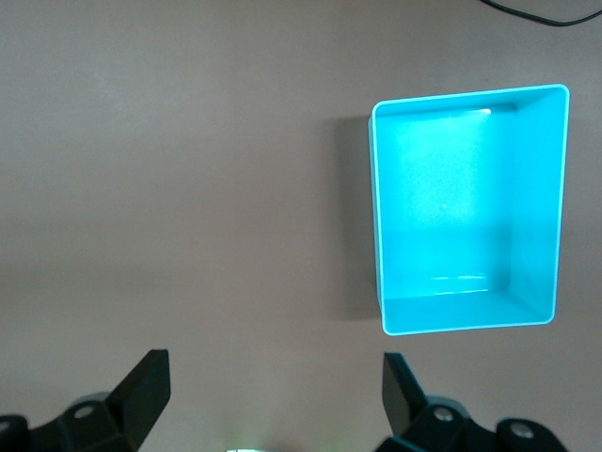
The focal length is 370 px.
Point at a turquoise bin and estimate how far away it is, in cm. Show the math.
Location: (535, 189)
Edge pixels: (374, 216), (561, 205)
Apparent span = sqrt((561 - 374)^2 + (216 - 205)^2) = 187 px
Real span: about 24.6 cm
Depth = focal length * real span / apparent span = 370 * 24.6 / 187 = 48.7 cm
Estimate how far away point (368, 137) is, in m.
0.556
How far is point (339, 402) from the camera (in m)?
0.665
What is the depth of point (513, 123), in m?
0.546
